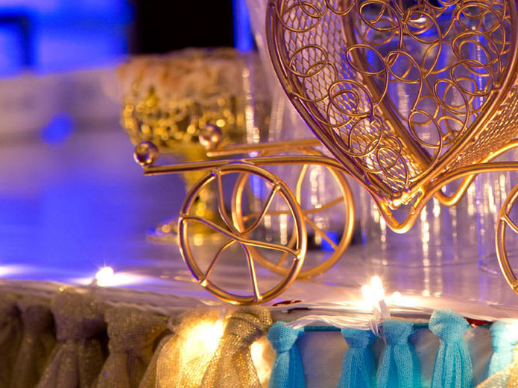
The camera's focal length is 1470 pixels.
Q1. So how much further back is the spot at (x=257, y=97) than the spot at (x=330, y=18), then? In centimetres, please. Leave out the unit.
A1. 12.6

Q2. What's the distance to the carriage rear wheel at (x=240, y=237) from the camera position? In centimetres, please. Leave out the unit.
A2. 62.9

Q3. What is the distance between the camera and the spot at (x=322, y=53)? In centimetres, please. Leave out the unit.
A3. 62.4

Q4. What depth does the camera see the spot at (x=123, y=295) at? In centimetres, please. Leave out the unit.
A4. 64.5

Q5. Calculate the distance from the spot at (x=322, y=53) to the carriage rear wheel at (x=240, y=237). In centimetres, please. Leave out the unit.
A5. 8.7

